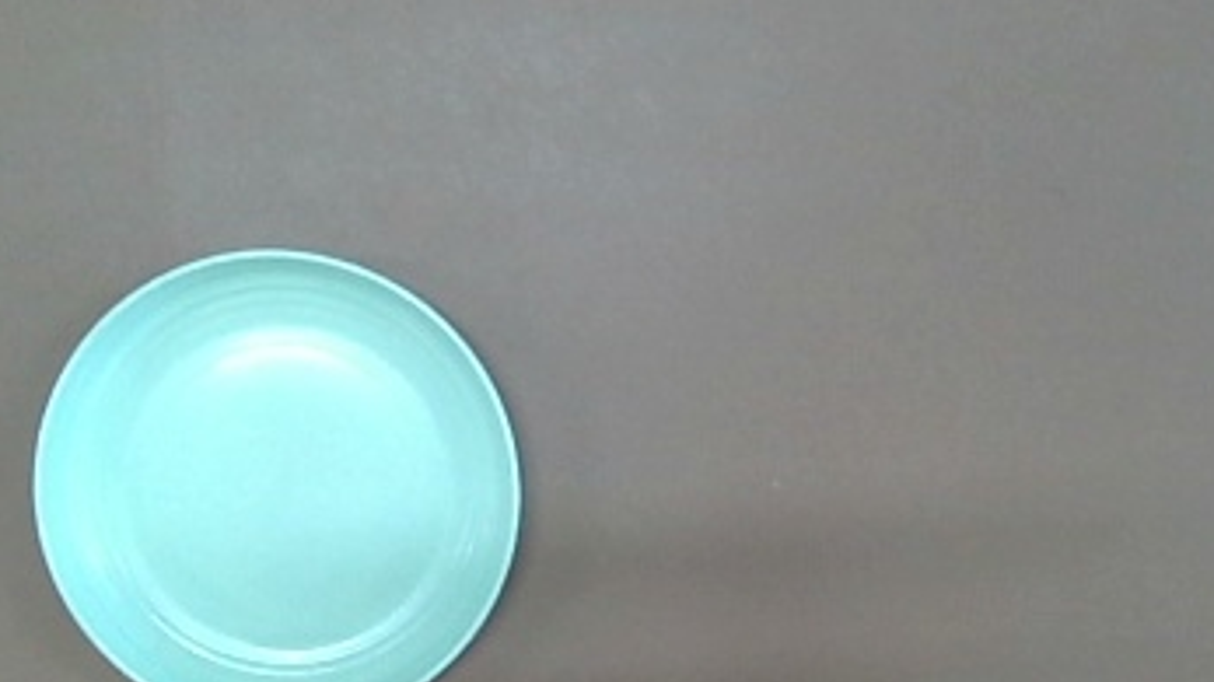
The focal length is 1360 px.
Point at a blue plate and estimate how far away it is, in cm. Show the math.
Position in the image: (274, 477)
Edge pixels: (36, 491), (519, 491)
Span in the image = 519 − 36 = 483 px
True span ≈ 19.8 cm
Distance from the camera = focal length × true span ÷ span in the image = 1360 × 19.8 ÷ 483 = 55.8 cm
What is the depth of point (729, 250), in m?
0.56
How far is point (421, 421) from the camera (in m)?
0.57
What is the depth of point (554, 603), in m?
0.59
